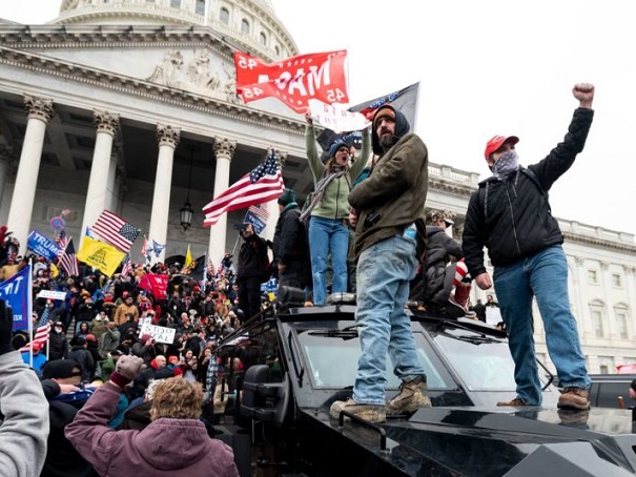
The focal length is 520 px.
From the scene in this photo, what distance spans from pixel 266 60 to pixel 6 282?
4052cm

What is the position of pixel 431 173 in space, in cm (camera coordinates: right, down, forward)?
(870, -493, 3894)

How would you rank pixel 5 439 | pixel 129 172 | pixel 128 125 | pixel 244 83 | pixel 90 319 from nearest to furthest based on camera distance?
pixel 5 439
pixel 244 83
pixel 90 319
pixel 128 125
pixel 129 172

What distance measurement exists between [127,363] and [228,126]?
91.0 feet

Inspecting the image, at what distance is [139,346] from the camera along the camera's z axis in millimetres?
11985

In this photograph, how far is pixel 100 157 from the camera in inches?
1021

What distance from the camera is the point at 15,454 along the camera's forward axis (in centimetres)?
199

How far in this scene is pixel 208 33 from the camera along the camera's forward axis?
99.0ft

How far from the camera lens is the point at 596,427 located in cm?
217

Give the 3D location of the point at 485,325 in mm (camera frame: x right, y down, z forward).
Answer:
(1494, 775, 4517)

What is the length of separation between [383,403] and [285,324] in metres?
1.25

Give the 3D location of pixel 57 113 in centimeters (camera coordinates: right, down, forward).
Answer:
(-1351, -648, 2796)

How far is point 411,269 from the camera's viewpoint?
11.5ft

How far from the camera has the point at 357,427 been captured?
2.73 metres

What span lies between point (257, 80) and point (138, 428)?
9.71m

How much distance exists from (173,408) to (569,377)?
2447mm

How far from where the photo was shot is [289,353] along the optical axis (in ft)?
12.0

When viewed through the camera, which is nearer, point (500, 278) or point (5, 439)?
point (5, 439)

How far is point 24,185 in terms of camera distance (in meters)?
24.1

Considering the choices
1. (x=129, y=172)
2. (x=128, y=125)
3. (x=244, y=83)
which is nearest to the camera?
(x=244, y=83)

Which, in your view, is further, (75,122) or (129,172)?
(129,172)

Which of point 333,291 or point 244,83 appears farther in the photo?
point 244,83

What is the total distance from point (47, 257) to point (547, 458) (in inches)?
794
